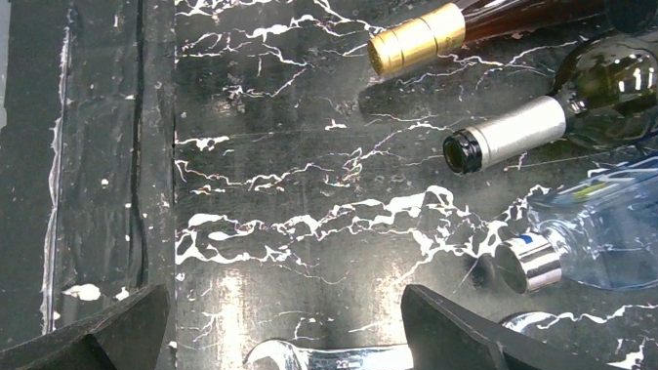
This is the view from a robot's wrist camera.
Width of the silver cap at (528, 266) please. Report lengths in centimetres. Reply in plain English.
To grasp the silver cap at (528, 266), the gripper must open about 4 centimetres.
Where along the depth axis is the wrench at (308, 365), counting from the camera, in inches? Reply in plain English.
The wrench at (308, 365) has a depth from the camera of 12 inches.
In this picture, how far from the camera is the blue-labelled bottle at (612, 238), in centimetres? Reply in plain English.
From where the picture was taken, the blue-labelled bottle at (612, 238) is about 23 centimetres away.
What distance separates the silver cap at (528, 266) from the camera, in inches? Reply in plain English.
Looking through the camera, the silver cap at (528, 266) is about 10 inches away.
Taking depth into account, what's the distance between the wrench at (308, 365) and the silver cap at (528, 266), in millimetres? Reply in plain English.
The actual distance between the wrench at (308, 365) and the silver cap at (528, 266) is close to 159 millimetres.
